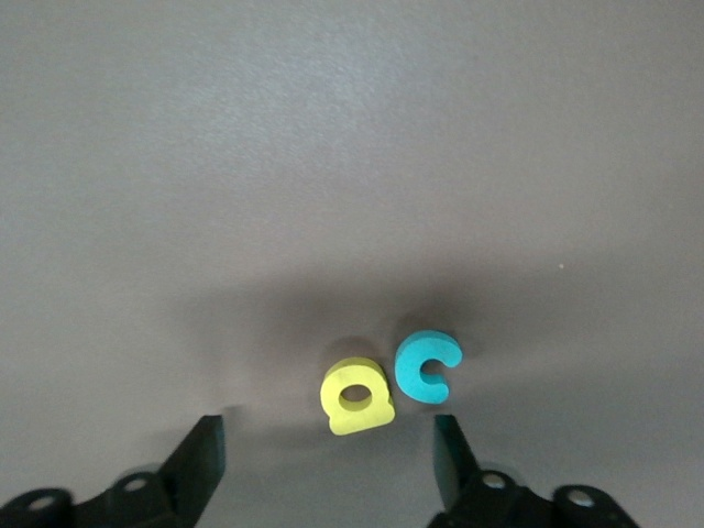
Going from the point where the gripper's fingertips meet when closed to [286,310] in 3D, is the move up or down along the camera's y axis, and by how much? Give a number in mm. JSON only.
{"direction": "up", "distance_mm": 47}

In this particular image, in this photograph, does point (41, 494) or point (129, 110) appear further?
point (129, 110)

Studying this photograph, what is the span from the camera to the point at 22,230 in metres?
0.150

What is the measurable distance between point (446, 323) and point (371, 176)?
58mm

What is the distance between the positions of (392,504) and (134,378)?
0.109m

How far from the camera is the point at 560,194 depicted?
0.145 m

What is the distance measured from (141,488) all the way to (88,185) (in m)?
0.101

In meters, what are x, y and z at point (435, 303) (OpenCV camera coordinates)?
(0.028, 0.012, 0.151)

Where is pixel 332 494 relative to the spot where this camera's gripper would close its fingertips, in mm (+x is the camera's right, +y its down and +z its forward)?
(2, 25, 1)

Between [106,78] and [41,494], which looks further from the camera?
[106,78]

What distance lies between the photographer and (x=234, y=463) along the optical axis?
0.536 feet

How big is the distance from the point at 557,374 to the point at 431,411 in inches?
1.88

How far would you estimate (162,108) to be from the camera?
14.2cm

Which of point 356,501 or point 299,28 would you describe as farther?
point 356,501

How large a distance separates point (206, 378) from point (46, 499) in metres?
0.062

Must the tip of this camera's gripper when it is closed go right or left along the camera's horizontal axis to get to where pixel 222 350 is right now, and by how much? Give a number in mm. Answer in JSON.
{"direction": "left", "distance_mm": 38}

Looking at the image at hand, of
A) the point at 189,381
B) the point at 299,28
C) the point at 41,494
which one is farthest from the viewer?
the point at 189,381

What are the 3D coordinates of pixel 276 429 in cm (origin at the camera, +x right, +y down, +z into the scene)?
(-3.0, 6.1, 16.1)

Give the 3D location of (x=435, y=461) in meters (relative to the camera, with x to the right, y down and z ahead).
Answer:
(0.028, 0.068, 0.149)

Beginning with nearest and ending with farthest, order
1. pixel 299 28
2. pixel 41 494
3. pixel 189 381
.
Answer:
pixel 41 494 → pixel 299 28 → pixel 189 381

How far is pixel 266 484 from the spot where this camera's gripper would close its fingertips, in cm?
3.2

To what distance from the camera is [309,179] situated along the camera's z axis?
145 millimetres

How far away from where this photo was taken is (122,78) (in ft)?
0.462

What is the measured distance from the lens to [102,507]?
106 mm

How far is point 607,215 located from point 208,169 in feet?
0.452

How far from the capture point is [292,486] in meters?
0.164

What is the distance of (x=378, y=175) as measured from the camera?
0.475 ft
